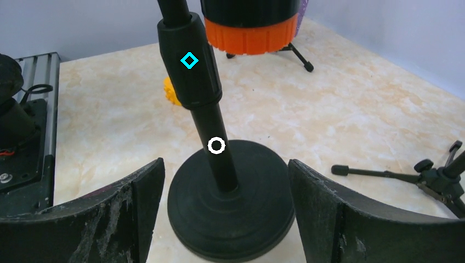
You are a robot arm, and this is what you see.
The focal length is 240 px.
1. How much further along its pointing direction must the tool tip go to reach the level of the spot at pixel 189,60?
Roughly 0.4 inches.
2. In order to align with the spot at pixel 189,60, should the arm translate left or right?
Left.
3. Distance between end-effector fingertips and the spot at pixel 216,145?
Roughly 0.6 inches.
